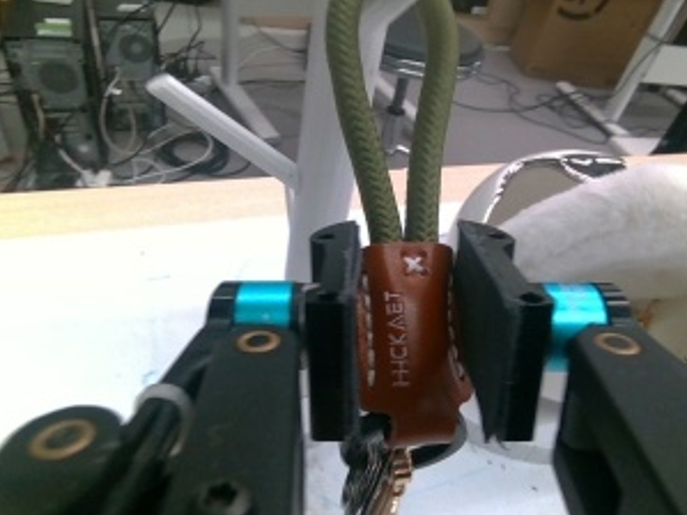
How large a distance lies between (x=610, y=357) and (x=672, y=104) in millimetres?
2988

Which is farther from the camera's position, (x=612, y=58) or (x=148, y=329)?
(x=612, y=58)

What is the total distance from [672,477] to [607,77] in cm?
282.7

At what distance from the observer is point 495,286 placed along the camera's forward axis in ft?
0.27

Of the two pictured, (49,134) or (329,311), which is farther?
(49,134)

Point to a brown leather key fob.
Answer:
(405, 332)

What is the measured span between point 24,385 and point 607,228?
27.1 centimetres

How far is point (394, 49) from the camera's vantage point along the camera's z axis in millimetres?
1022

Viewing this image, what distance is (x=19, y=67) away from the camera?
1.19m

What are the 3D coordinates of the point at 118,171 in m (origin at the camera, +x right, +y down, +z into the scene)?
(-0.619, -0.237, 1.398)

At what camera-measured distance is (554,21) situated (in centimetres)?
226.2

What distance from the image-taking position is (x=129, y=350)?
266mm

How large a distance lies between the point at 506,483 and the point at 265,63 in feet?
6.89

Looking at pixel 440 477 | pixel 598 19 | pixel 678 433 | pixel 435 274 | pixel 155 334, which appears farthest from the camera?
pixel 598 19

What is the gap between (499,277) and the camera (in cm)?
8.5

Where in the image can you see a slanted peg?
(221,129)

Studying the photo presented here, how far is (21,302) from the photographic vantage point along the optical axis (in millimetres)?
279

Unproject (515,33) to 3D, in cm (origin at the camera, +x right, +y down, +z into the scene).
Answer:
(89.4, -116.1, 254.8)

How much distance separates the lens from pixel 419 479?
0.777 ft
